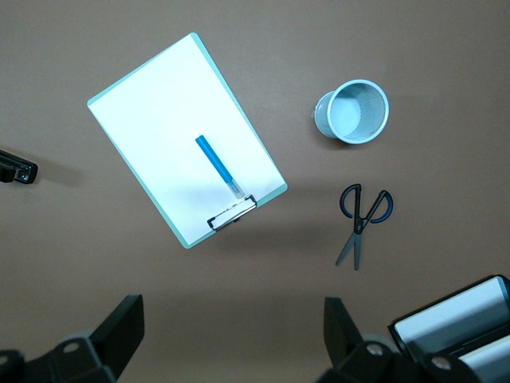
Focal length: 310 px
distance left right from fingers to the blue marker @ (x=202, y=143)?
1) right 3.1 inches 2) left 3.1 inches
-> 2
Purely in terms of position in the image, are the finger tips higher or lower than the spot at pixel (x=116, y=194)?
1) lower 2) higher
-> 1
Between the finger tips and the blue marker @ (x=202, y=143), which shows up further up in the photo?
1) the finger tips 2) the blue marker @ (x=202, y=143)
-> 2
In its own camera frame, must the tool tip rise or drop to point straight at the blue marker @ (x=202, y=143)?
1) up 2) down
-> 1
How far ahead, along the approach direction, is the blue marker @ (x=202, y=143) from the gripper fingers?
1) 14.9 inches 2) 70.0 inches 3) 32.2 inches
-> 1
